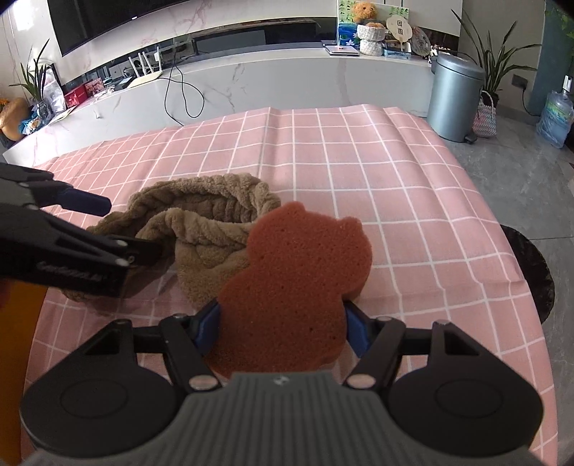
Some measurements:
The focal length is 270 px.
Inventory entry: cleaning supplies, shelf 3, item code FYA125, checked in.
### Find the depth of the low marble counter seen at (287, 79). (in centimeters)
Approximately 107.7 centimeters.

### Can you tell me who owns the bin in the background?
I can't tell from the photo.

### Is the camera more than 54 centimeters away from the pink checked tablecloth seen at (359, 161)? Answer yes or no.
no

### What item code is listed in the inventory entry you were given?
The item code listed is FYA125.

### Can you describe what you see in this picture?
A black gripper is at a rust-brown, sponge-like object above a table with a pink checked cloth, with a crumpled brown cloth behind it and a grey bin and plants in the background.

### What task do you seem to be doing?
Picking up or placing a rust-brown sponge-like object.

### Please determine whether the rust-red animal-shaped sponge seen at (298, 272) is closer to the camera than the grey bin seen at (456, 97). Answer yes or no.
yes

